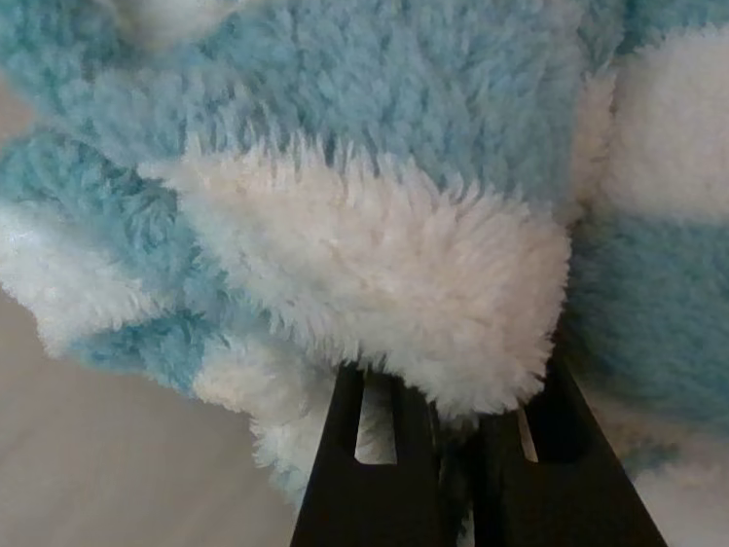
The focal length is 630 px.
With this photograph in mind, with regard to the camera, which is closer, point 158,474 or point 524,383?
point 524,383

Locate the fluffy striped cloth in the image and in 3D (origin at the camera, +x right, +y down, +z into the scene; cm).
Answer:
(391,237), at (0.4, -0.5, 9.6)

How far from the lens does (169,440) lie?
0.148 metres

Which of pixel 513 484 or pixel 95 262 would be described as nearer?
pixel 513 484

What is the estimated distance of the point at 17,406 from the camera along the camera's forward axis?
14.7 cm

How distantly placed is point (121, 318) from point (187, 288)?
0.016m

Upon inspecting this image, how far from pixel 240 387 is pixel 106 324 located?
2.8cm

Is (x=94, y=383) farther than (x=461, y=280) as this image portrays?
Yes

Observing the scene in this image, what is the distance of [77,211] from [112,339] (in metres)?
0.026

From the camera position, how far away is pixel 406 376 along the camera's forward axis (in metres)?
0.099

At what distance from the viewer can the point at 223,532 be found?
0.455ft

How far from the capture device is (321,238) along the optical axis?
99 millimetres

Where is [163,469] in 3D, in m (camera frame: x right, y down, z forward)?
(-0.046, 0.045, 0.144)

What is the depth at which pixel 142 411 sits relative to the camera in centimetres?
15.1

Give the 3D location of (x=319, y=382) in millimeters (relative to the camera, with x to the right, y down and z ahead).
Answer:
(-8, 20, 115)

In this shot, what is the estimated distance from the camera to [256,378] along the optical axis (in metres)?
0.116

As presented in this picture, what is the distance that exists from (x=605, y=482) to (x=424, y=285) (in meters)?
0.038

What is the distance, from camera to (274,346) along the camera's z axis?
0.115 m
